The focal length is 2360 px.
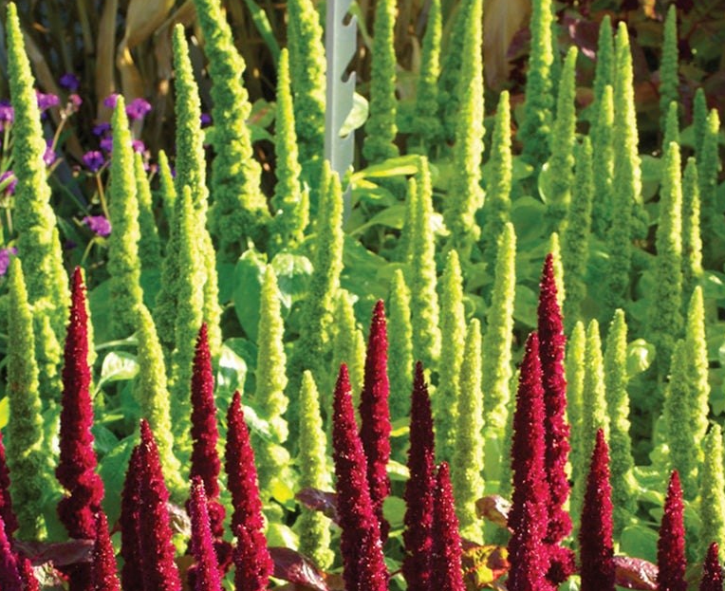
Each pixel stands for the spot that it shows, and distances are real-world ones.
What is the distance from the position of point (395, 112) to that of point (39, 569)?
3.24 meters

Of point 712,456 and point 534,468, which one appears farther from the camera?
point 712,456

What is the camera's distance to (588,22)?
22.4 feet

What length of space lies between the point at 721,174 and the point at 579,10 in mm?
747

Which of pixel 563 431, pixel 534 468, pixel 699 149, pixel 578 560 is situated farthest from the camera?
pixel 699 149

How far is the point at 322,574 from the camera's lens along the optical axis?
2.76 metres

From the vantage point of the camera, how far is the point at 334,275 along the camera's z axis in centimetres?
370

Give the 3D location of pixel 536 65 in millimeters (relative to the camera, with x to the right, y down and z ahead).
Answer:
(418, -552, 5661)

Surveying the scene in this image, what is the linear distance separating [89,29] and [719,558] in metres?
5.87

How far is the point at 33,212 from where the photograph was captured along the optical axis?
355 centimetres

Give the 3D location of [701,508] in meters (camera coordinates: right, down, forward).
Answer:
(0.39, 0.25, 2.72)

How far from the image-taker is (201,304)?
3.40 meters

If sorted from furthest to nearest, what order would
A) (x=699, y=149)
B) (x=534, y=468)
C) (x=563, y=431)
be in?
(x=699, y=149), (x=563, y=431), (x=534, y=468)

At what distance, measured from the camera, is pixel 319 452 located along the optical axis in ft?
9.60

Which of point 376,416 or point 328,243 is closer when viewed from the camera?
point 376,416

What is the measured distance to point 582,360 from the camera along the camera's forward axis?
300cm

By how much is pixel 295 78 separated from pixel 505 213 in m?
0.61

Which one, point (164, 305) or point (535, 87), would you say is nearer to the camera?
point (164, 305)

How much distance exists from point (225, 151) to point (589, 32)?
7.92ft

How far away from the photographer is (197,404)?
8.36 ft

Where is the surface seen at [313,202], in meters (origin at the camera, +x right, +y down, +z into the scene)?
(-0.11, -0.21, 5.20)

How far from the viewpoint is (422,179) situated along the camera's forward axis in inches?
158

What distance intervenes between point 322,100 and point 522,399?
2.97 meters
